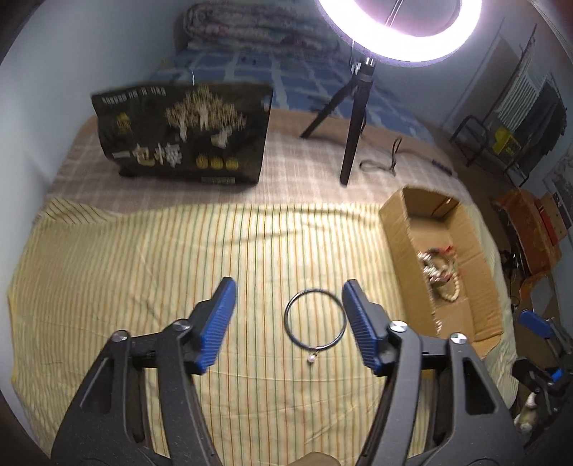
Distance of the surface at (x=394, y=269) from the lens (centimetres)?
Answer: 27.6 centimetres or so.
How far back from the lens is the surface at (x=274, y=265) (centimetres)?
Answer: Close to 24.8 centimetres.
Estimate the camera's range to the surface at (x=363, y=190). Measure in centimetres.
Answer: I'd say 35.0 centimetres.
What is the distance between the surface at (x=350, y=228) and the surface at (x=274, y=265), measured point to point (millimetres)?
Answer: They're about 118 millimetres apart.
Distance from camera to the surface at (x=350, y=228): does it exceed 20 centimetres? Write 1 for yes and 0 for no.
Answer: 1
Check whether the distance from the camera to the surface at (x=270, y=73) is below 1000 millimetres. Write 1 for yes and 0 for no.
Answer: 1
